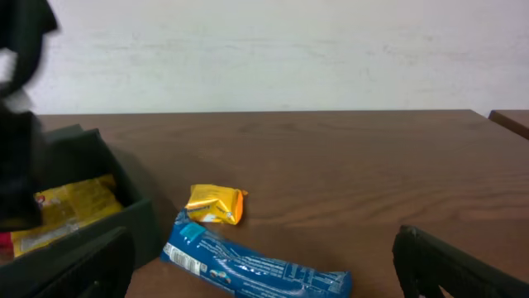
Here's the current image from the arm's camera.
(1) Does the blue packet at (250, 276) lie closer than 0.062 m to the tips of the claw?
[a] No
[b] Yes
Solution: a
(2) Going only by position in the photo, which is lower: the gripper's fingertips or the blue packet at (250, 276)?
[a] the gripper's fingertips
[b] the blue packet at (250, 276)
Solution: b
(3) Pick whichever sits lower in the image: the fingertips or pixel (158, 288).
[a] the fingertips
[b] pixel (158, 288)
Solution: b
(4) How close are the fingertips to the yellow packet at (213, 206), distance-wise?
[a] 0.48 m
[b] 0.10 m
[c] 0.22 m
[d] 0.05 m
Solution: c
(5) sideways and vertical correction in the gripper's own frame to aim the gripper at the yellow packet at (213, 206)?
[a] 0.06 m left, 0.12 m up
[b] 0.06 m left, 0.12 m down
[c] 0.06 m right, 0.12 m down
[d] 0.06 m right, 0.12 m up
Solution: b
